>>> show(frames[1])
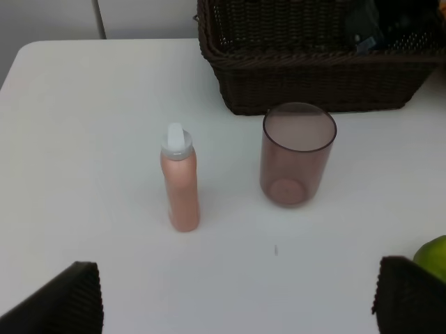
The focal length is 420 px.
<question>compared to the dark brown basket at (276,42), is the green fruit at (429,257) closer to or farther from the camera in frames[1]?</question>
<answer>Closer</answer>
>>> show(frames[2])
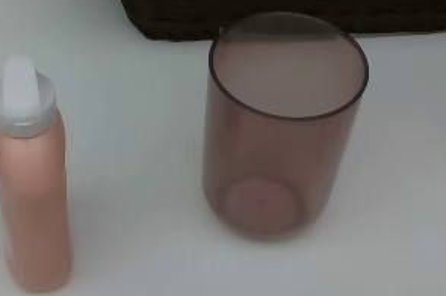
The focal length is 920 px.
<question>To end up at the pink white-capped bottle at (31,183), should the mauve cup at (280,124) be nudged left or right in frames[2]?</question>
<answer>Left</answer>
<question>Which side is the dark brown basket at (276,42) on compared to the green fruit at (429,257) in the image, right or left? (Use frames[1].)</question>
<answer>Left</answer>
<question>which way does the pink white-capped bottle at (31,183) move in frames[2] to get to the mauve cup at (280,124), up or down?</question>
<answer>Up</answer>
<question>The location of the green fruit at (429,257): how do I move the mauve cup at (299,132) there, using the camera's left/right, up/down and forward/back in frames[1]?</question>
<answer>97 millimetres to the right; 113 millimetres down; 72 millimetres back</answer>
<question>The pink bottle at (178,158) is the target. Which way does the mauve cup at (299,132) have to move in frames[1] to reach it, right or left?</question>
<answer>Left</answer>
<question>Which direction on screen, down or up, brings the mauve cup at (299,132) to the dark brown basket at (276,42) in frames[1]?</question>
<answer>Up</answer>
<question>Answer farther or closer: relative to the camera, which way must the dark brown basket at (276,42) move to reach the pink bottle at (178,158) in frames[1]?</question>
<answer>Closer</answer>
